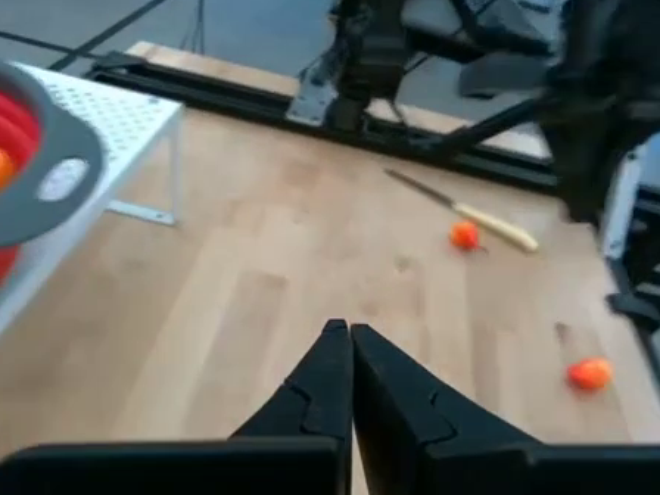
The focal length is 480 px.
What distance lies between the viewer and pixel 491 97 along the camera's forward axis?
1.037ft

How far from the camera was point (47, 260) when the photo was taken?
265 mm

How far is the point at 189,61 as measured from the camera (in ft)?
2.571

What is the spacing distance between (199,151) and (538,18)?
0.854 meters

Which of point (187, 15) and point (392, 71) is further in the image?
point (187, 15)

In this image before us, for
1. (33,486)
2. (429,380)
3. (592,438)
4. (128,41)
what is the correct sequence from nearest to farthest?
(33,486)
(429,380)
(592,438)
(128,41)

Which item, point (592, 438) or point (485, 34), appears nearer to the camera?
point (592, 438)

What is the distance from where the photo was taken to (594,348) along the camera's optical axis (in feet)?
1.622

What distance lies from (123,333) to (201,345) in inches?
2.62

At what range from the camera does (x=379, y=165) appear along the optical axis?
672 mm

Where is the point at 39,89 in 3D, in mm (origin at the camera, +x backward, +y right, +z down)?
(-244, -155, -84)

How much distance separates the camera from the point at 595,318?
0.529 metres

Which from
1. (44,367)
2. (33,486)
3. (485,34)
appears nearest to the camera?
(33,486)

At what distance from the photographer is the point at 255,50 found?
9.571ft

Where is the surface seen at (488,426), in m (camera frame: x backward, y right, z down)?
(-0.063, 0.021, 0.023)

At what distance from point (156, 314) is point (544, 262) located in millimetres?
445

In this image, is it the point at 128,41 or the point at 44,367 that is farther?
the point at 128,41

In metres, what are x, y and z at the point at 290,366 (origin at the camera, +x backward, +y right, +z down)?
(-0.406, -0.034, 0.102)

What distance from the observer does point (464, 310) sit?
19.59 inches

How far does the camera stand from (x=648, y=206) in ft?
2.289

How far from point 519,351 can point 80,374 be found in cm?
39.5

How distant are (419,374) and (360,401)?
0.015 metres

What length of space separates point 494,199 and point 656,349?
0.258 m
